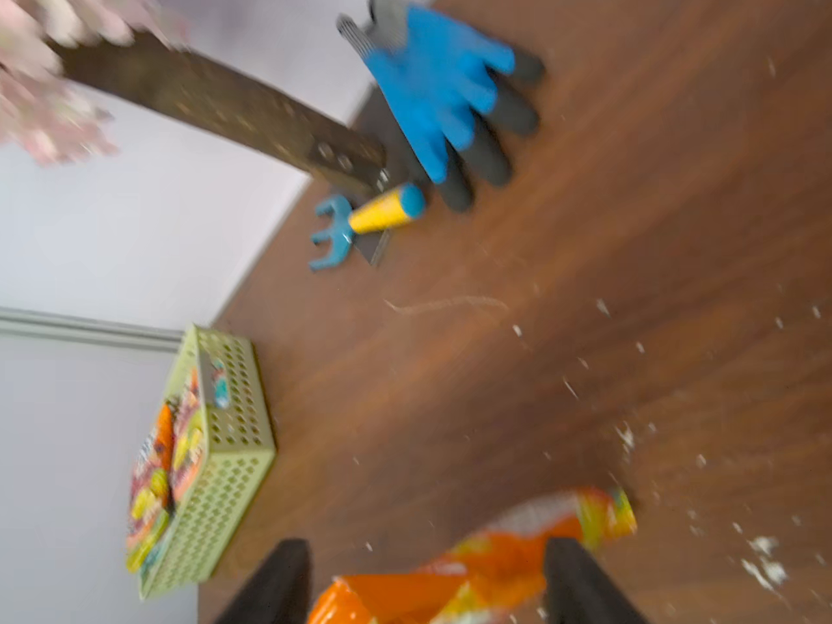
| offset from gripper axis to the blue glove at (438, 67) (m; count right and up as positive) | (+0.021, +0.098) |
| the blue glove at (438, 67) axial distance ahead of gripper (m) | 0.331 |
